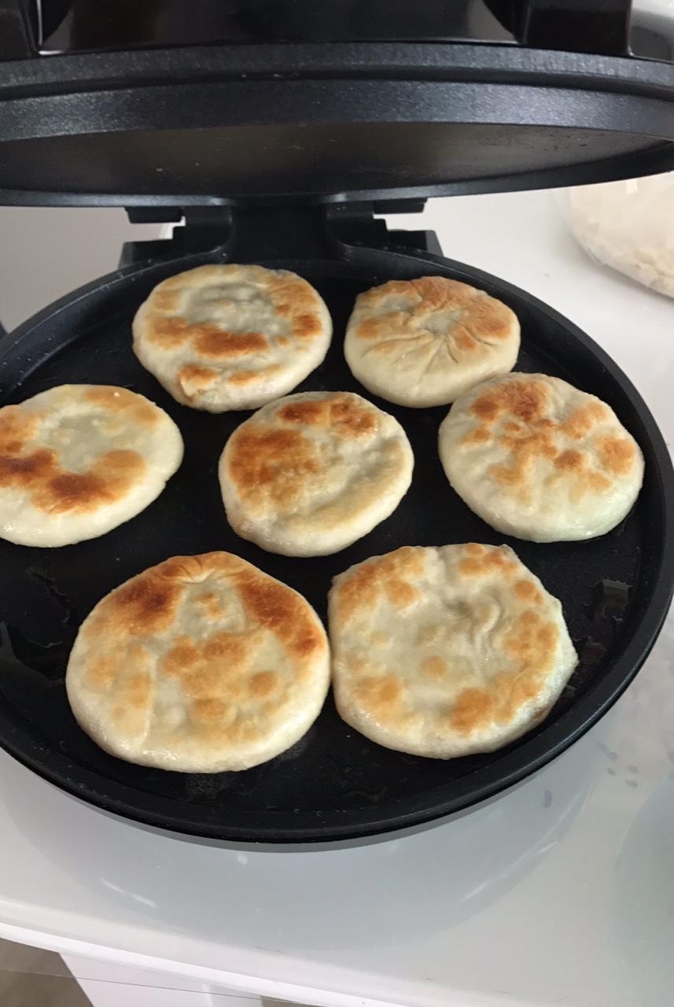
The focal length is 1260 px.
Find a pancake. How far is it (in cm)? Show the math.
Location: (198, 665)
Edges: (65, 682), (327, 651)
Apparent size = √((327 - 65)² + (682 - 651)²) = 264 px
Actual size ≈ 10.3 cm
Distance from the camera = focal length · actual size / apparent size = 1260 · 10.3 / 264 = 49.2 cm
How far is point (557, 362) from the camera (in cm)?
63.1
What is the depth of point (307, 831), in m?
0.46
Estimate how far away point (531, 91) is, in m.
0.46
